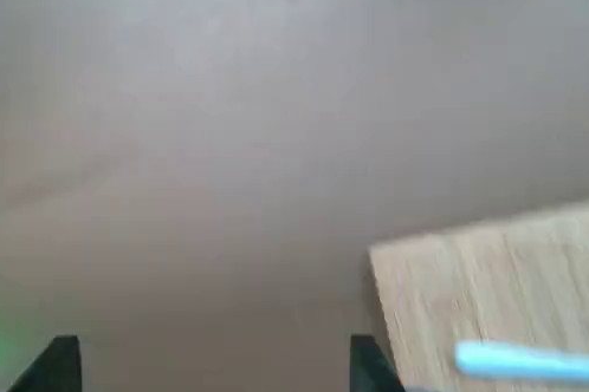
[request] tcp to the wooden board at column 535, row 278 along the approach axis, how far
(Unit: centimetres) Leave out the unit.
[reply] 20.7
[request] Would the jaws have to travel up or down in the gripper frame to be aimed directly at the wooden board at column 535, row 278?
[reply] down
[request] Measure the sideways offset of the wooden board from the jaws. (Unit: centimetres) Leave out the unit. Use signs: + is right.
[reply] 24.2
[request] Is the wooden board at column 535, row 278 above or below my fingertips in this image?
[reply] above
